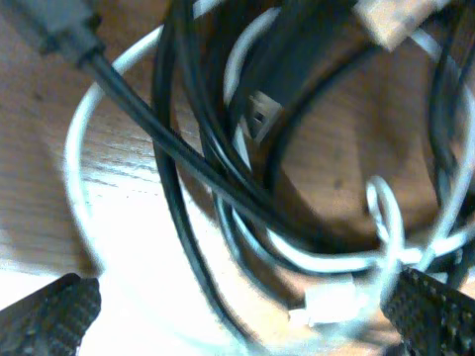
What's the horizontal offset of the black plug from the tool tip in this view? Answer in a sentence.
I'd say 36 mm to the left.

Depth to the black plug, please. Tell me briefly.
Estimated at 64 mm.

